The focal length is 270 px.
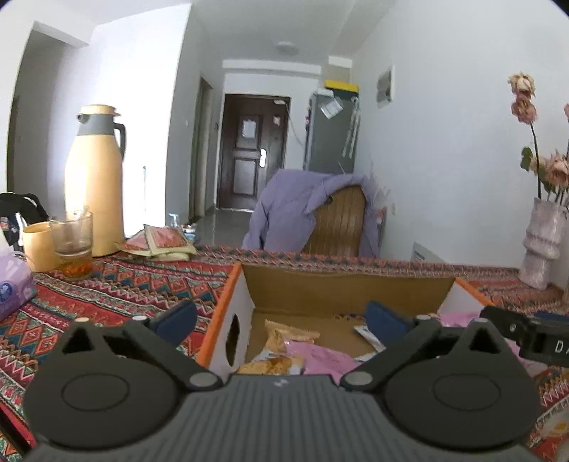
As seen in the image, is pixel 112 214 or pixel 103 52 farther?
pixel 103 52

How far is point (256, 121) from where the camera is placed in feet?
14.187

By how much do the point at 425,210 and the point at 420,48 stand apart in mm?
1126

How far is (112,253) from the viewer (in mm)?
467

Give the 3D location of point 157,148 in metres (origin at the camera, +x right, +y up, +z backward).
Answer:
(-1.241, 0.888, -2.347)

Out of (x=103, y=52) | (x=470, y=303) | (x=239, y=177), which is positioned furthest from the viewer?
(x=239, y=177)

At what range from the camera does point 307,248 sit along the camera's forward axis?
45.50 inches

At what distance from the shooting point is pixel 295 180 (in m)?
1.138

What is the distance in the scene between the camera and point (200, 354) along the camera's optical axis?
163 mm

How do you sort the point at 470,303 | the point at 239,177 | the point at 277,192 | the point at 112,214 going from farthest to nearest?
the point at 239,177
the point at 277,192
the point at 112,214
the point at 470,303

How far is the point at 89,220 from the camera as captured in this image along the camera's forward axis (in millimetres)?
353

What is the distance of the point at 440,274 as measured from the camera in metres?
0.539

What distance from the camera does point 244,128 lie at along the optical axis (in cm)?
434.9

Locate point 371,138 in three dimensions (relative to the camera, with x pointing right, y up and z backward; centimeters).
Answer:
(86.3, 95.5, -234.5)

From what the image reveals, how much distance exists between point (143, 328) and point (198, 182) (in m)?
3.931

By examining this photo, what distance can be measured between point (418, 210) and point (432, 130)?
492mm

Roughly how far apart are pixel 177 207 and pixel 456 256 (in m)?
2.768

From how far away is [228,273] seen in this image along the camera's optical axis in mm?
455

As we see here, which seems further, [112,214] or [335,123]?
[335,123]

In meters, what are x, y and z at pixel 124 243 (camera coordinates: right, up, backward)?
(-0.325, -0.013, -0.479)

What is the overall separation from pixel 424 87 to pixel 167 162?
2.355 metres

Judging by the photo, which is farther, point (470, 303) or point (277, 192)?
point (277, 192)

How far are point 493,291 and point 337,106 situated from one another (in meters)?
2.761
